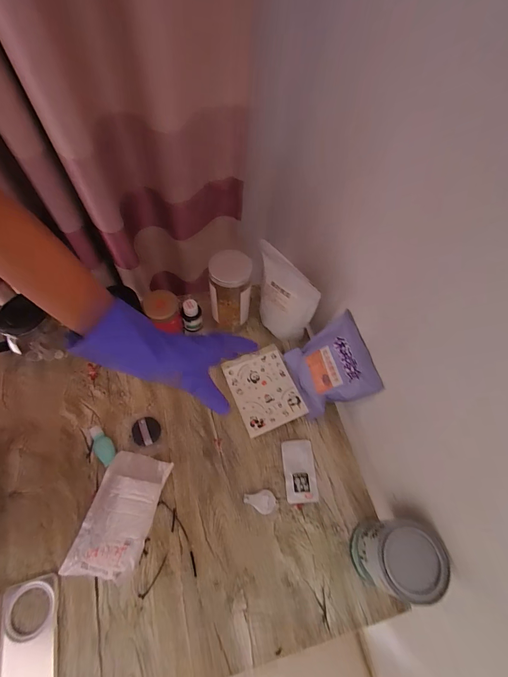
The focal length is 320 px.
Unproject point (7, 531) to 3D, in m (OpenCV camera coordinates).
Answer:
(-0.423, 0.331, 0.547)

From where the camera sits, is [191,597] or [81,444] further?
[81,444]

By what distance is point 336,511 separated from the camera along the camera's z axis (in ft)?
1.892

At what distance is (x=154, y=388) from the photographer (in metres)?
0.668

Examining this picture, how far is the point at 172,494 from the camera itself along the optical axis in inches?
22.21

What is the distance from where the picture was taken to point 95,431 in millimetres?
607

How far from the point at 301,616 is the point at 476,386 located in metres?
0.759

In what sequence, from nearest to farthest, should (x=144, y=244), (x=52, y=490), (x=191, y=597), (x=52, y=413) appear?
(x=191, y=597), (x=52, y=490), (x=52, y=413), (x=144, y=244)

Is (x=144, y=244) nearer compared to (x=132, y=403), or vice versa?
(x=132, y=403)

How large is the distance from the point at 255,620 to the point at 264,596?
0.034 meters

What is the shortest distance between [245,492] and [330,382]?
0.254 meters

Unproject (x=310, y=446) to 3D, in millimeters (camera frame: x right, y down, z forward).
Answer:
(112, 212, 627)

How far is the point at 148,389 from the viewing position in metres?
0.663

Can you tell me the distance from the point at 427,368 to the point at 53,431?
961mm

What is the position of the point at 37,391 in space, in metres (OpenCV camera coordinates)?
(-0.449, 0.109, 0.661)

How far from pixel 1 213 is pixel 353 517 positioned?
66.8cm

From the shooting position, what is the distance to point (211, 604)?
1.662 feet

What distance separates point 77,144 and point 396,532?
2.422ft

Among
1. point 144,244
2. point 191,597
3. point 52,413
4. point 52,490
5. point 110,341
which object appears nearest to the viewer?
point 110,341

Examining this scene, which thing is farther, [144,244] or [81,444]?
[144,244]

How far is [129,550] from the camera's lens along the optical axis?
1.617ft

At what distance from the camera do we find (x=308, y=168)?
688 millimetres

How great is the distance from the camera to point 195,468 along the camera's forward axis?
59.2 cm
